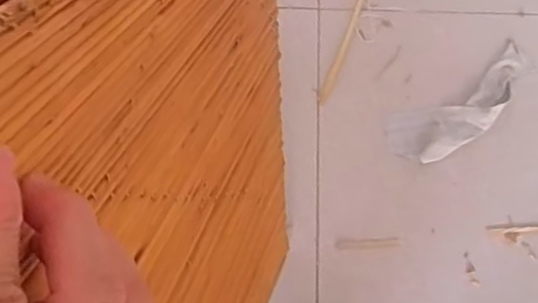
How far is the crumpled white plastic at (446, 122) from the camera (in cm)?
71.2
